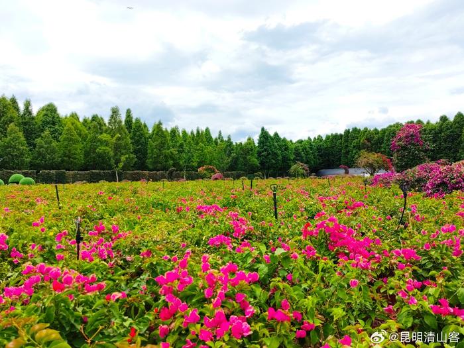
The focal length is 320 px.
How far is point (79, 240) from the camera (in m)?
2.41
